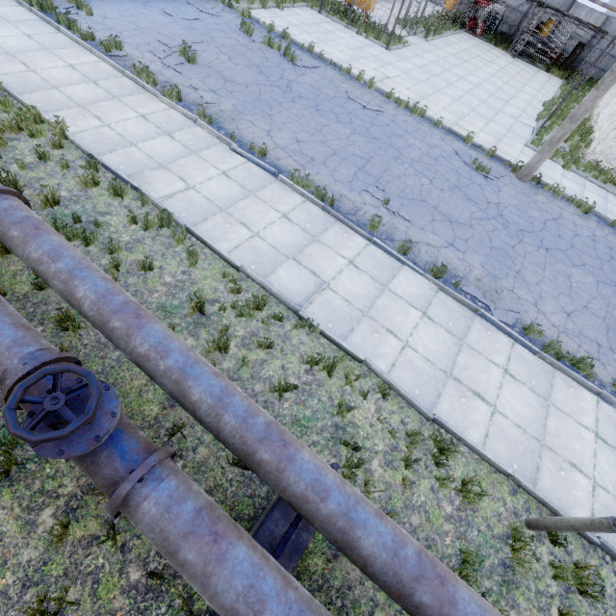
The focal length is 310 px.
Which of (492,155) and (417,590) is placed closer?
(417,590)

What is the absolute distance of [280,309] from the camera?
19.5 feet

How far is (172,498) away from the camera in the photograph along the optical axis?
291 cm

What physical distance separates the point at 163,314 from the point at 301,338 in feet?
8.06

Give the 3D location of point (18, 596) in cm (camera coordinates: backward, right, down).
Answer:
(-319, -300, 299)

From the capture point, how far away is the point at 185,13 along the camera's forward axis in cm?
1323

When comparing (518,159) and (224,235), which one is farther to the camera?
(518,159)

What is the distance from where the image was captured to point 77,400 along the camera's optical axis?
273 cm

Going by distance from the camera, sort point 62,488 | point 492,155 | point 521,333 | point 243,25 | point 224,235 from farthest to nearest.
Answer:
point 243,25
point 492,155
point 521,333
point 224,235
point 62,488

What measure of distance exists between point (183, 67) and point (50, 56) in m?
3.68

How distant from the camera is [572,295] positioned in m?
8.51

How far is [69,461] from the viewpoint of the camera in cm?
390

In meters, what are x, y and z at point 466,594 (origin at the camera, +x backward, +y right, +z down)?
(-3.07, 1.58, 2.85)

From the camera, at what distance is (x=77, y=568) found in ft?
11.1

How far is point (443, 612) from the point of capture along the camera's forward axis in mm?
2934

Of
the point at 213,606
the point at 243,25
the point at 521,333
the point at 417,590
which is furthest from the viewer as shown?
the point at 243,25

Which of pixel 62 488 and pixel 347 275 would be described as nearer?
pixel 62 488

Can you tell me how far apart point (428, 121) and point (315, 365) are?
12.7 metres

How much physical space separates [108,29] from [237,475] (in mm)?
14896

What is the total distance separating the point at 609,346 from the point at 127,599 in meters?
10.7

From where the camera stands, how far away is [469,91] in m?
16.8

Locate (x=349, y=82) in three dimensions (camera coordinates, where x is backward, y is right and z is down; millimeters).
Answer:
(-13398, 1821, -9819)

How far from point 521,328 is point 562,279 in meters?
3.05
